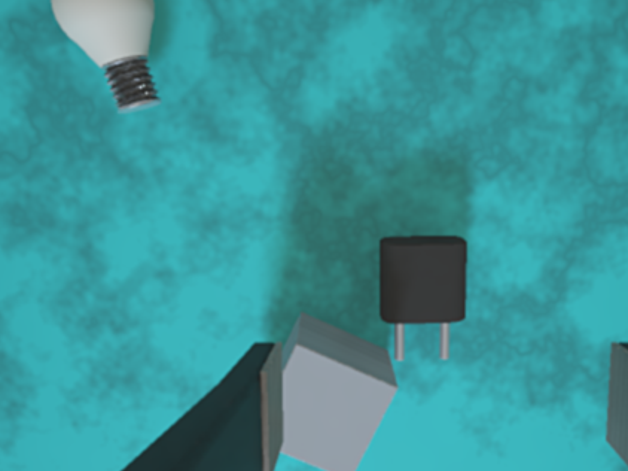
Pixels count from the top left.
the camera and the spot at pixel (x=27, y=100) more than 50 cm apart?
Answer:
nope
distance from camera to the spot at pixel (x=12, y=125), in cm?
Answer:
approx. 26 cm
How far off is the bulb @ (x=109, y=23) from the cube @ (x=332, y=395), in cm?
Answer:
approx. 15 cm
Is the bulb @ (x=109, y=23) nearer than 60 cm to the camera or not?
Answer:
yep
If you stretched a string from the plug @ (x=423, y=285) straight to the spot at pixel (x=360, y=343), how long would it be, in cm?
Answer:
approx. 4 cm
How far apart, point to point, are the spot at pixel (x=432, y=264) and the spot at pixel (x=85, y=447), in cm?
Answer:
approx. 17 cm
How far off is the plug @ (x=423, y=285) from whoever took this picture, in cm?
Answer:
approx. 25 cm
